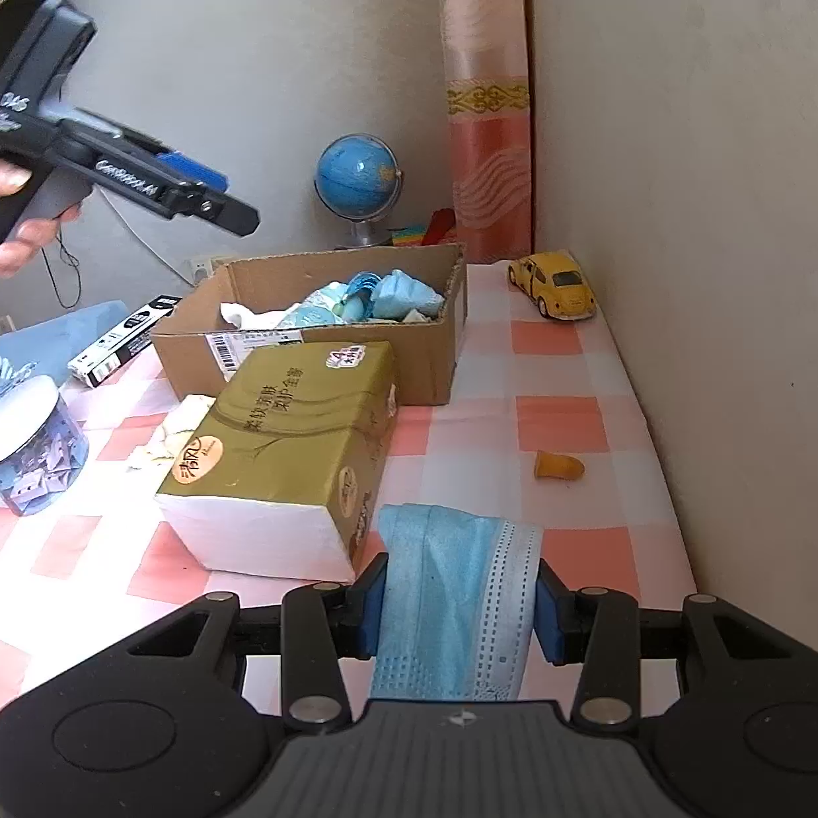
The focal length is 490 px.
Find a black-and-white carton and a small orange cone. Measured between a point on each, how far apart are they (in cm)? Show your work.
Black-and-white carton: pixel (123, 341), depth ≈ 43.1 cm
Small orange cone: pixel (559, 466), depth ≈ 27.0 cm
Difference across the image ≈ 44.2 cm
Depth difference = 43.1 - 27.0 = 16.1 cm
Total distance = √(difference across the image² + depth difference²) = √(44.2² + 16.1²) = 47.0 cm
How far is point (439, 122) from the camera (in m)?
1.049
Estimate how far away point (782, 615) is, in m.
0.150
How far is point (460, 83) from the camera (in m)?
0.663
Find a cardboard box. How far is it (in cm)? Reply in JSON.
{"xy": [440, 357], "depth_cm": 30.3}
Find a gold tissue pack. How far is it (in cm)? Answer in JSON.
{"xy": [295, 450], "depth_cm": 21.6}
